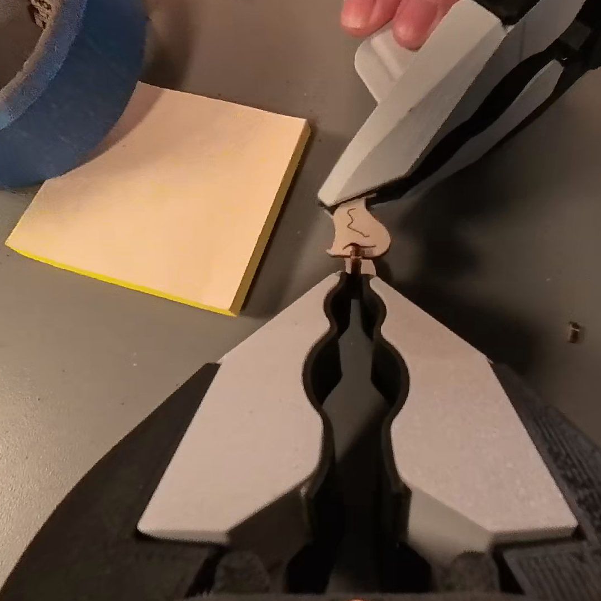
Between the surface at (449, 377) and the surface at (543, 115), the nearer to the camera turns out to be the surface at (449, 377).
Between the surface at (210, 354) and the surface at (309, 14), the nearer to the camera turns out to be the surface at (210, 354).
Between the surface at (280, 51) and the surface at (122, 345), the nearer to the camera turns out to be the surface at (122, 345).
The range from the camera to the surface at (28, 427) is 14.9 cm.
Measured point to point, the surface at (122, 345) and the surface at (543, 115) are 18.5 cm apart.
